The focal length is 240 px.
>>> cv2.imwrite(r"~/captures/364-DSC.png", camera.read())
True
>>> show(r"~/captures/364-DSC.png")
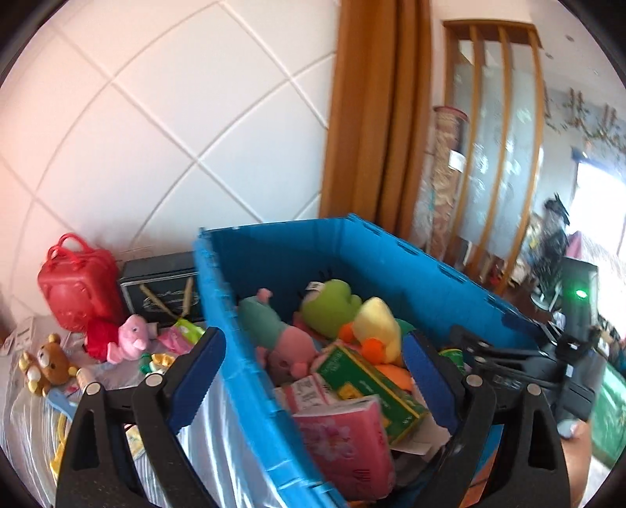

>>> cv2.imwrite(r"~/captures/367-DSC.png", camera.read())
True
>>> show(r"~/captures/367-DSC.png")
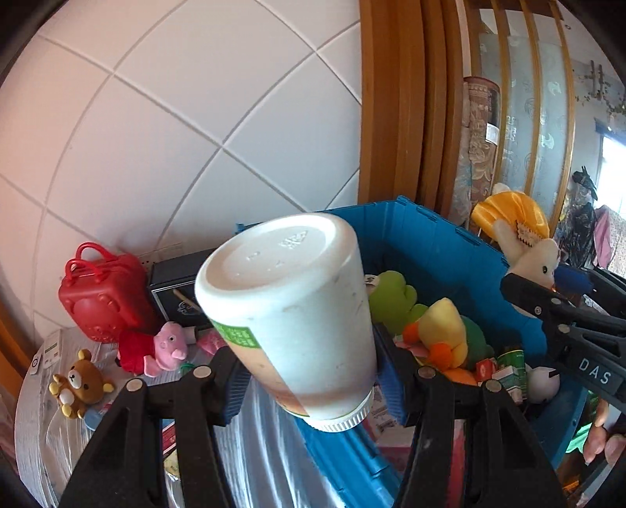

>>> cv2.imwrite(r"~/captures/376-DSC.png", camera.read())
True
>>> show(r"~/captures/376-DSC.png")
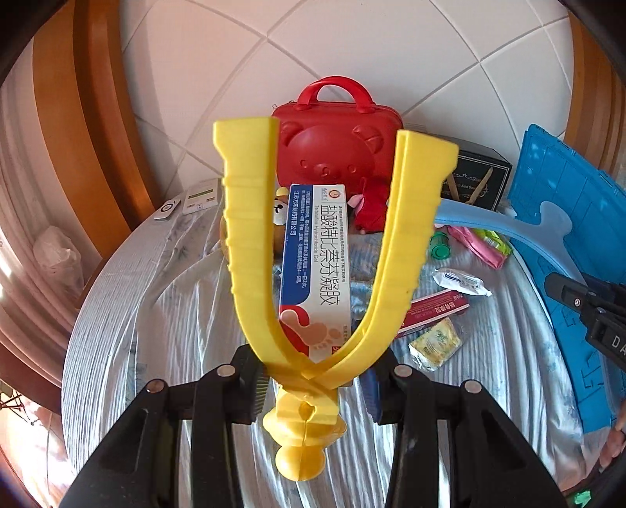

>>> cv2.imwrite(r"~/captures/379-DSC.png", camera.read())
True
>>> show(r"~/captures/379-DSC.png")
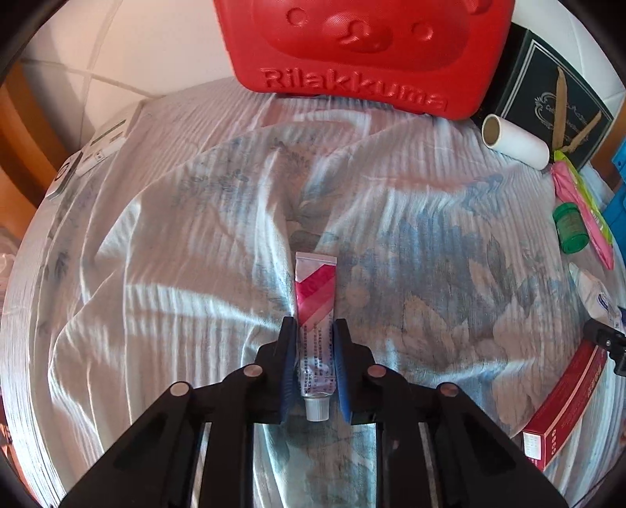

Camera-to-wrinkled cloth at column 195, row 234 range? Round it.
15 centimeters
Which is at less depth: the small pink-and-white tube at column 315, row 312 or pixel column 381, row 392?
pixel column 381, row 392
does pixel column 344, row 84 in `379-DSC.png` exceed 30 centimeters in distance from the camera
nope
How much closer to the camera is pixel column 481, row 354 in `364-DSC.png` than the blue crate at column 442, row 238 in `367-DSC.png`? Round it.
31 centimeters
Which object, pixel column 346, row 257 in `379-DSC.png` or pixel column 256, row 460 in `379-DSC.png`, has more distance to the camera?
pixel column 346, row 257 in `379-DSC.png`
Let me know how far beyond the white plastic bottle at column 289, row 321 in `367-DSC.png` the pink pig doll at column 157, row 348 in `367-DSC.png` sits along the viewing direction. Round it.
39 centimeters
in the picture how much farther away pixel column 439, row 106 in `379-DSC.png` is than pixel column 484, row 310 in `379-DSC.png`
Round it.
6 centimeters
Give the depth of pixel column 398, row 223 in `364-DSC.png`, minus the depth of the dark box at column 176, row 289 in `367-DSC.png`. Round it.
54 centimeters
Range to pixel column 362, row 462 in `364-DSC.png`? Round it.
17 centimeters
